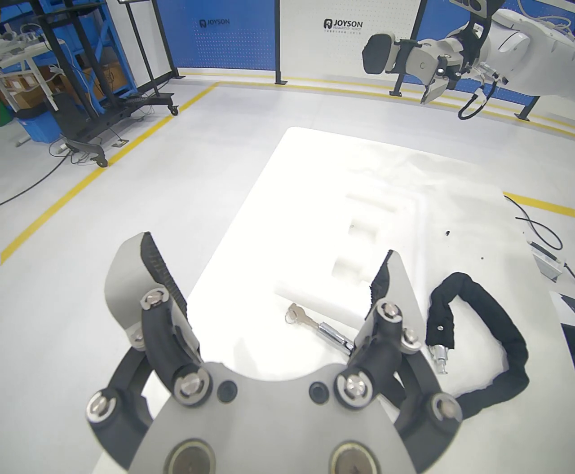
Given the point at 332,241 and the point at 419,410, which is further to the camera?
the point at 332,241

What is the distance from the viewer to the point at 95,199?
1.425 metres

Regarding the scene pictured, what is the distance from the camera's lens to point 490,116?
7.493 feet

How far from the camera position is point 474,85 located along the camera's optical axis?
2.333 m

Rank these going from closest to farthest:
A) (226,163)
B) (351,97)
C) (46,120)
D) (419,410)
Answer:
(419,410)
(226,163)
(46,120)
(351,97)

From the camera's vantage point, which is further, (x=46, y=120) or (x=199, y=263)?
(x=46, y=120)

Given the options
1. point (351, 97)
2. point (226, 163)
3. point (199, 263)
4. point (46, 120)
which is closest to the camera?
point (199, 263)

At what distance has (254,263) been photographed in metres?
0.354

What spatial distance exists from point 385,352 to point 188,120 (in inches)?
103.04

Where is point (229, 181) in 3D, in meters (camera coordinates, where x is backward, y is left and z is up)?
(-1.514, 0.325, 0.424)

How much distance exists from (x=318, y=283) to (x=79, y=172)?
2.198 meters

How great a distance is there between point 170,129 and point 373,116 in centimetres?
206.7

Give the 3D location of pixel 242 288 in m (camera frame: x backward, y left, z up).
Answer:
(-0.325, 0.049, -0.071)

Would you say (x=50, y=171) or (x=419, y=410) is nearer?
(x=419, y=410)

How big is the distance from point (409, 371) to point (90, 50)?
9.453ft

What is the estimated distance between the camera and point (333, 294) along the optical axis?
0.292 m

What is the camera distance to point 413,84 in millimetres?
2496

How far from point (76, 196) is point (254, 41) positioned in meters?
2.661

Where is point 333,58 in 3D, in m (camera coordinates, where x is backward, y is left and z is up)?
(-2.507, -0.709, 2.226)

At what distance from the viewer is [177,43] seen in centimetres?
268.8

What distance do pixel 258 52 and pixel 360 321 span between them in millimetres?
3444

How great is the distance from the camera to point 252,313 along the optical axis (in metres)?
0.303

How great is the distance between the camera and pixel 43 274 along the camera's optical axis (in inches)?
41.25
